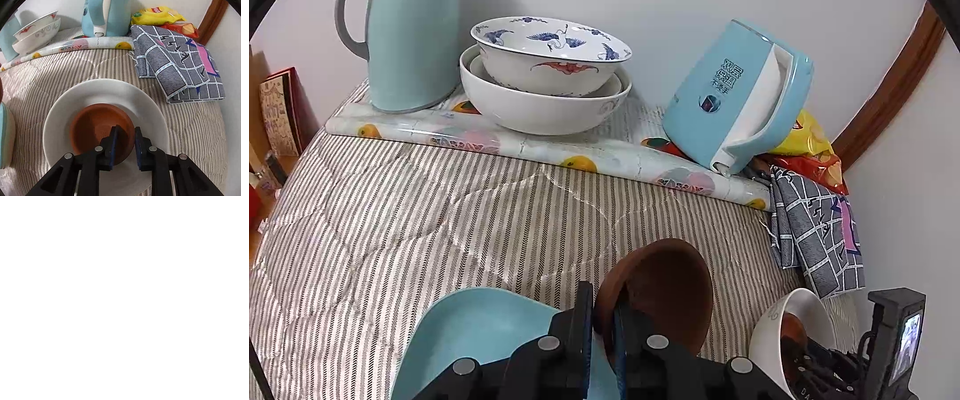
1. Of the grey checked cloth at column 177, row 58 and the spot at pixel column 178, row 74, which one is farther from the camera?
The grey checked cloth at column 177, row 58.
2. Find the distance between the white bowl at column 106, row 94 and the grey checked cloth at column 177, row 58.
0.172 meters.
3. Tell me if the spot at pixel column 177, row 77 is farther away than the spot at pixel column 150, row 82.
No.
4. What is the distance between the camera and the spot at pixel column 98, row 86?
0.105 meters.
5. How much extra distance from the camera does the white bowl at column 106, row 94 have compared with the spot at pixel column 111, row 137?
0.021 meters.
